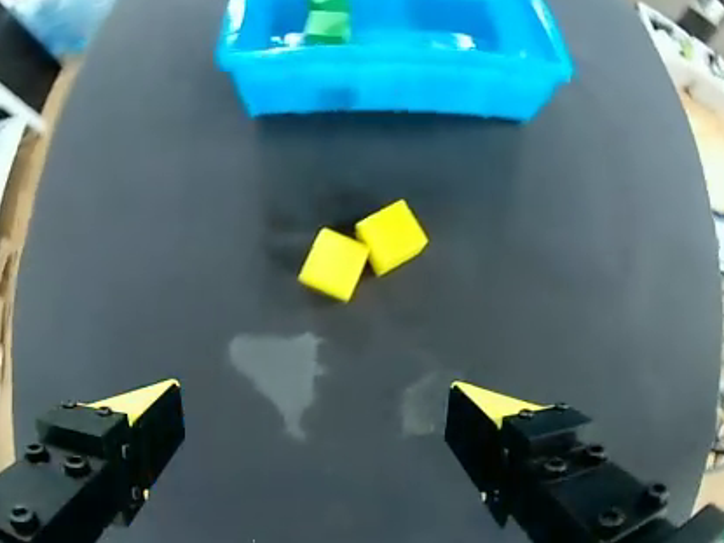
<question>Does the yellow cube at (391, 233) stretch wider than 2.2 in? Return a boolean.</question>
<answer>False</answer>
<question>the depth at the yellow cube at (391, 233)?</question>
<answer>20.4 cm.</answer>
